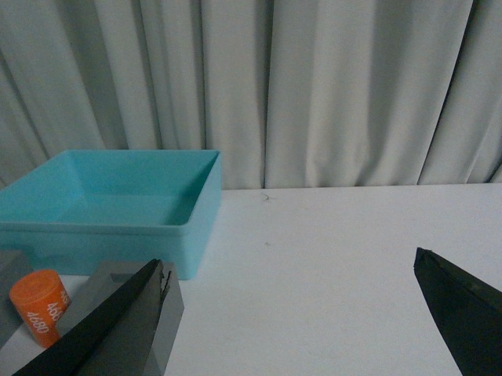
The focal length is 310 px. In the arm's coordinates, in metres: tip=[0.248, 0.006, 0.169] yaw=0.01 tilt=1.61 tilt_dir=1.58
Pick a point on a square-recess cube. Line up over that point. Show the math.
Square-recess cube: pixel (168, 323)
Where the gripper would land: below the picture
Gap right in the picture ≈ -0.106 m
Gap up in the picture ≈ 0.158 m
Picture right, in the arm's axes = (cos(yaw), sin(yaw)) = (cos(0.01), sin(0.01)) = (1.000, 0.010)
Picture up, in the arm's axes = (-sin(yaw), cos(yaw)) = (-0.010, 1.000)
Move = gap right × picture right + gap up × picture up = -0.106 × (1.000, 0.010) + 0.158 × (-0.010, 1.000) = (-0.108, 0.157) m
Target = tip + move = (0.248, 0.006) + (-0.108, 0.157) = (0.140, 0.163) m
Distance to move = √((-0.108)² + 0.157²) = 0.191 m
Lined up before moving (within 0.02 m)? 0.191 ≥ 0.02, so no
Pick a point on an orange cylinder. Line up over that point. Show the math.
Orange cylinder: pixel (40, 307)
Where the gripper would land: below the picture
Gap right in the picture ≈ -0.233 m
Gap up in the picture ≈ 0.149 m
Picture right, in the arm's axes = (cos(yaw), sin(yaw)) = (cos(0.01), sin(0.01)) = (1.000, 0.010)
Picture up, in the arm's axes = (-sin(yaw), cos(yaw)) = (-0.010, 1.000)
Move = gap right × picture right + gap up × picture up = -0.233 × (1.000, 0.010) + 0.149 × (-0.010, 1.000) = (-0.234, 0.147) m
Target = tip + move = (0.248, 0.006) + (-0.234, 0.147) = (0.014, 0.153) m
Distance to move = √((-0.234)² + 0.147²) = 0.276 m
Lined up before moving (within 0.02 m)? 0.276 ≥ 0.02, so no
